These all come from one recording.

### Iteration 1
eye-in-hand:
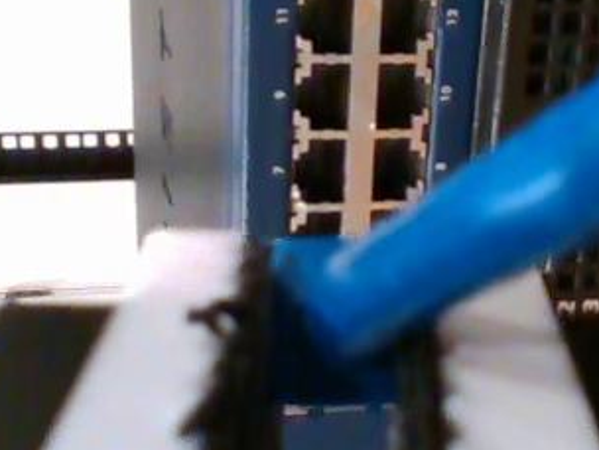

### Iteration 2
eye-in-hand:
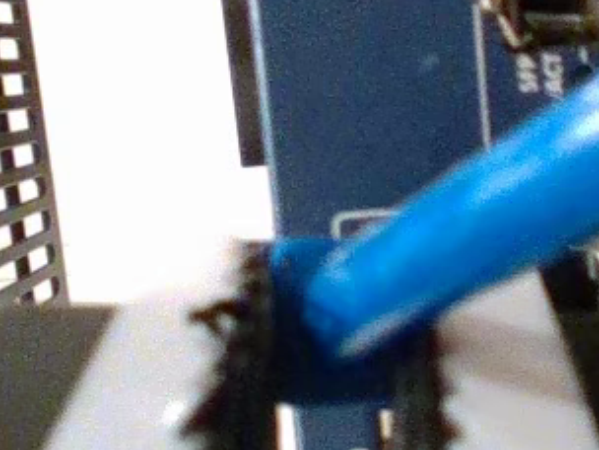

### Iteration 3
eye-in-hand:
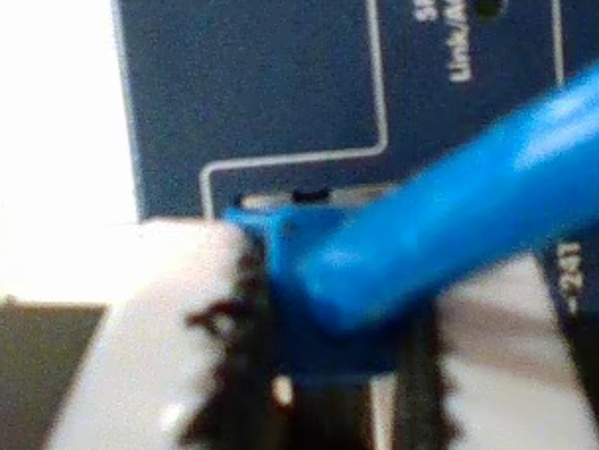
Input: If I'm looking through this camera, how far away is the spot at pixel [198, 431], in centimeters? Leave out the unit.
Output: 7.4
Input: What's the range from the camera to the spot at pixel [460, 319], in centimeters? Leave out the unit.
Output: 8.6
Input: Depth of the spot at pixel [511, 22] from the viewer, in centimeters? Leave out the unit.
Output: 10.1
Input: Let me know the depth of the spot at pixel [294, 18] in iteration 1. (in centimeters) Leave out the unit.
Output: 21.2
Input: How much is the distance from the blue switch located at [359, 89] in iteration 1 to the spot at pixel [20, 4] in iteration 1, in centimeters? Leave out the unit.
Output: 240.9
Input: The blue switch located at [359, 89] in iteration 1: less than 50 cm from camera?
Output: yes
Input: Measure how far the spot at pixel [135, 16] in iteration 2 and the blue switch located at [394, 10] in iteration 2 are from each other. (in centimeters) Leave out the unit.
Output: 183.2
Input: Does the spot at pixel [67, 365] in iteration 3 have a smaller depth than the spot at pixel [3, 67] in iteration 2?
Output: yes
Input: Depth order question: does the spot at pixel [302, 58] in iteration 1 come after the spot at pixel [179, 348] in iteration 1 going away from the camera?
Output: yes
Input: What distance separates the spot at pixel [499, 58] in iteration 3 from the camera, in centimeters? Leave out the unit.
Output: 10.1
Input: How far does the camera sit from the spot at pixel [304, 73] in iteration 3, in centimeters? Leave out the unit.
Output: 10.3
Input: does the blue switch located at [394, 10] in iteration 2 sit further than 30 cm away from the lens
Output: no
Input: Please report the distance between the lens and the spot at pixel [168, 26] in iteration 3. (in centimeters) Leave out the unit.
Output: 10.3
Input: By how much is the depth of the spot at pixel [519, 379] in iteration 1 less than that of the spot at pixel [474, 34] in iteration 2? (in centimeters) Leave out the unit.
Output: 3.7
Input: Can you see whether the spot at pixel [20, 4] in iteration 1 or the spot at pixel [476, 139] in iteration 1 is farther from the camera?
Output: spot at pixel [20, 4] in iteration 1
